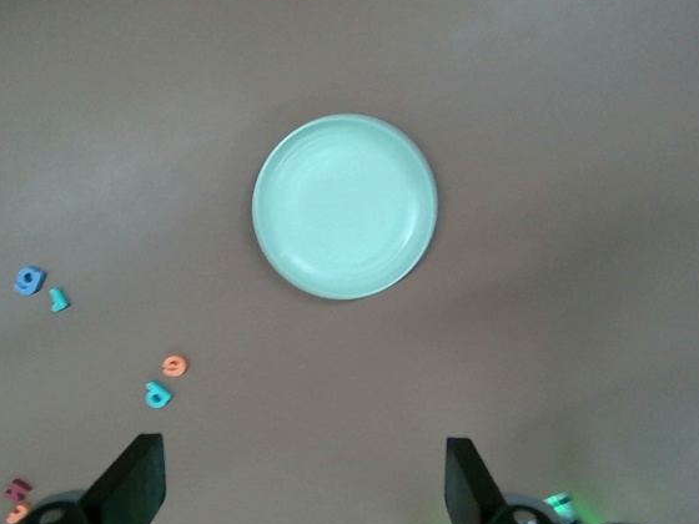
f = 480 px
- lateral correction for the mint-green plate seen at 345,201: right by 1.9 centimetres
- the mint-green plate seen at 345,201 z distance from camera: 54.7 centimetres
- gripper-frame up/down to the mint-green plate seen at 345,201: up by 9.5 centimetres
